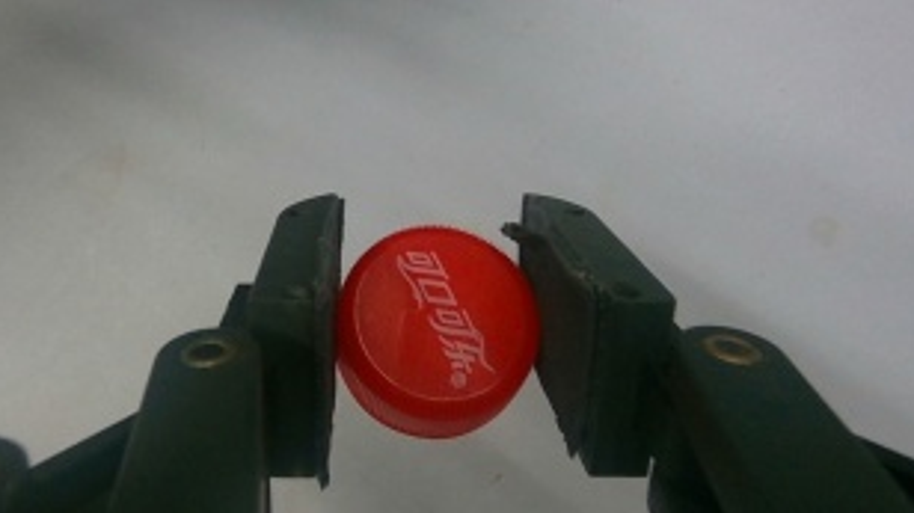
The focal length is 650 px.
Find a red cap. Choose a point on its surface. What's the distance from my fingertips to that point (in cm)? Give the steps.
Where the fingertips would meet: pixel (423, 247), depth ≈ 11.2 cm
Red cap: pixel (434, 333), depth ≈ 8.3 cm
Ahead = object depth − fingertip depth = 8.3 − 11.2 = -2.9 cm
Right of the fingertips ≈ -0.1 cm
Down from the fingertips ≈ 0.9 cm
Distance = √(ahead² + right² + down²) = √((-2.9)² + (-0.1)² + 0.9²) = 3.0 cm
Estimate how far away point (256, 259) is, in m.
0.17
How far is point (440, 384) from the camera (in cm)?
8.1
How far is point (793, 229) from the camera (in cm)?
14.5
